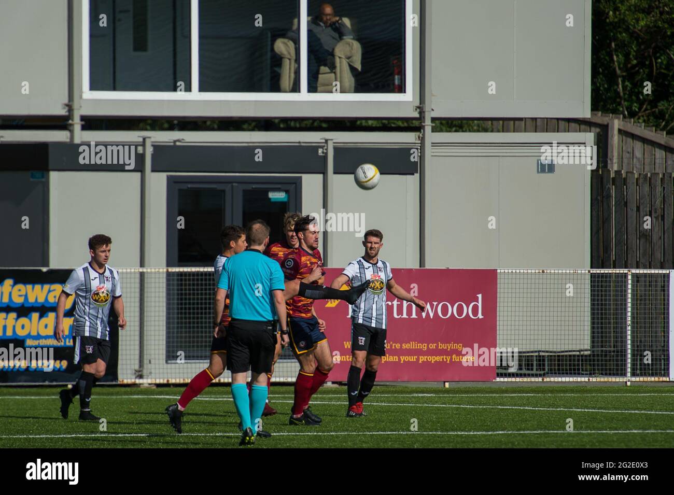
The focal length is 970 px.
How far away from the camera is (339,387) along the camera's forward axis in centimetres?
1492

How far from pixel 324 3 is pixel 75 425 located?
29.2 feet

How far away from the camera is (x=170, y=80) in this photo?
16312mm

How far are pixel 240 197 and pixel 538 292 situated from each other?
4.99m

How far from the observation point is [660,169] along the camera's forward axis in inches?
755

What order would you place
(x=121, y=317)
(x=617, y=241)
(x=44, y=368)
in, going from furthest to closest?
(x=617, y=241)
(x=44, y=368)
(x=121, y=317)

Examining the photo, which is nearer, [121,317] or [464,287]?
[121,317]

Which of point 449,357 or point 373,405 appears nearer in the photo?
point 373,405

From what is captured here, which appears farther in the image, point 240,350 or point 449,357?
point 449,357

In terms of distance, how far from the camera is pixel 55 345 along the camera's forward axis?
46.5 ft

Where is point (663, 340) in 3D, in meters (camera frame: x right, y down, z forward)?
(5.07, 1.44, 15.13)

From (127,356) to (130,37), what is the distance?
17.6 feet

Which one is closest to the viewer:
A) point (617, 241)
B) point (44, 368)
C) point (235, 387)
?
point (235, 387)

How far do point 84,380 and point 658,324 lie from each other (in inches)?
353

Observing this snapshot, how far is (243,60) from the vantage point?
16.4 metres

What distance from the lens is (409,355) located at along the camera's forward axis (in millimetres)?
14453

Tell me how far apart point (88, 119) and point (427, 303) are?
22.0 feet

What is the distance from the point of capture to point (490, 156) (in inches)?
648

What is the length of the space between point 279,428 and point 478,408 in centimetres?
286

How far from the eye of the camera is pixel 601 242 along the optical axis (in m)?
17.7

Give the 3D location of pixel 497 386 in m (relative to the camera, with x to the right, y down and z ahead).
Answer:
(2.48, 2.15, 15.00)

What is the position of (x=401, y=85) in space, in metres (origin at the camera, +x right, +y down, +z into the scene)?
(1.09, -2.75, 16.53)

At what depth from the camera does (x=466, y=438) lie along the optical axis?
888cm
